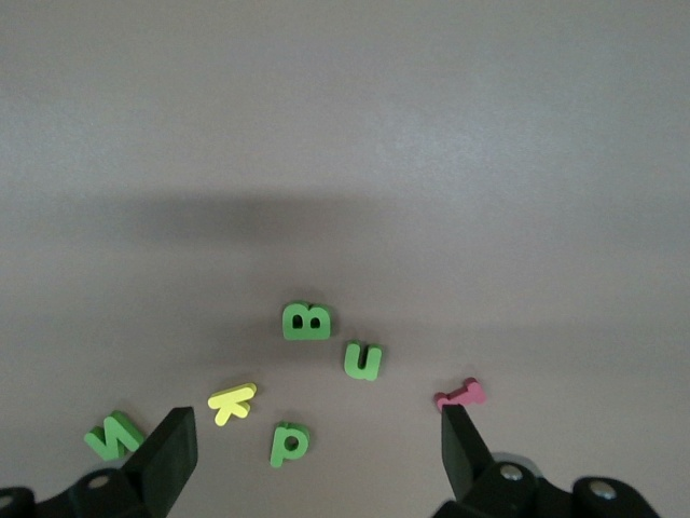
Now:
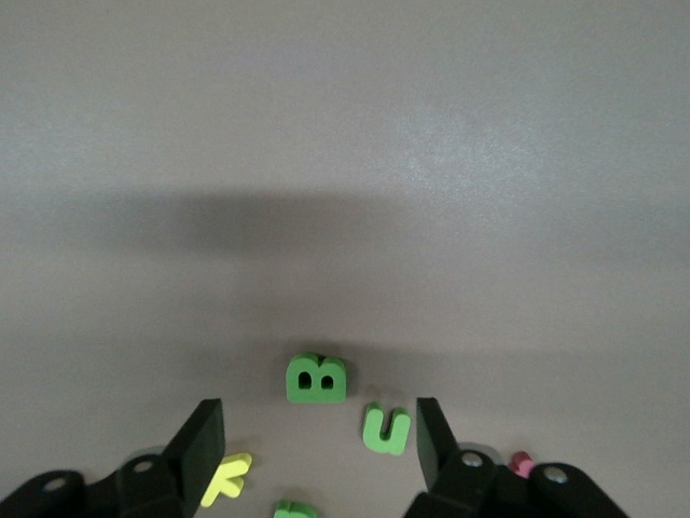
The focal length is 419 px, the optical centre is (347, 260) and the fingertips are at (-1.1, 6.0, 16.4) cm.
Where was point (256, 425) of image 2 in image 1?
[258, 360]
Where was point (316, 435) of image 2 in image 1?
[307, 366]
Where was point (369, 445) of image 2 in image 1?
[349, 373]
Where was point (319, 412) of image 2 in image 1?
[309, 347]
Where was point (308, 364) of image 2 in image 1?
[300, 308]
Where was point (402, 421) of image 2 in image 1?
[375, 353]
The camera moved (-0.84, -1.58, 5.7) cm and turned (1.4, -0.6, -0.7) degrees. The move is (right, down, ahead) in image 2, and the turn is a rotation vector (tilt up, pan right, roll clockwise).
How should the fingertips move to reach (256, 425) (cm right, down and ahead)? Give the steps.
In image 1: (258, 360)
Lens distortion: small
Corrected for the turn = (258, 360) rotated by (-1.4, 0.6, 0.7) degrees = (261, 370)
Shift in y = 370 - 425 = -55 px
Pixels from centre = 370 - 260 = 110 px
Depth = (focal length * move down - pixels from centre * move ahead) / shift = (419 * (-1.58) - 110 * 5.7) / (-55) = (-662.02 - 627) / (-55) = -1289.02 / (-55) = 23.4 cm
Right of the camera = (x - centre x) * depth / focal length = (256 - 347) * 23.4 / 419 = -5.1 cm
Down from the camera = (y - centre y) * depth / focal length = (425 - 260) * 23.4 / 419 = 9.2 cm
Offset = (right, down, depth) - fingertips = (-5.1, 9.2, 23.4) - (-1.1, 6.0, 16.4) = (-4.0, 3.2, 7.0) cm
Is that point where the fingertips would close? no
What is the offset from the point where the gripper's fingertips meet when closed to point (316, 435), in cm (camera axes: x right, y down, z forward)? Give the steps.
In image 1: (307, 366)
Lens distortion: small
Corrected for the turn = (307, 366) rotated by (-1.4, 0.6, 0.7) degrees = (310, 376)
Shift in y = 376 - 435 = -59 px
Pixels from centre = 376 - 260 = 116 px
Depth = (focal length * move down - pixels from centre * move ahead) / shift = (419 * (-1.58) - 116 * 5.7) / (-59) = (-662.02 - 661.2) / (-59) = -1323.22 / (-59) = 22.4 cm
Right of the camera = (x - centre x) * depth / focal length = (316 - 347) * 22.4 / 419 = -1.7 cm
Down from the camera = (y - centre y) * depth / focal length = (435 - 260) * 22.4 / 419 = 9.4 cm
Offset = (right, down, depth) - fingertips = (-1.7, 9.4, 22.4) - (-1.1, 6.0, 16.4) = (-0.6, 3.4, 6.0) cm
Is that point where the fingertips would close? no
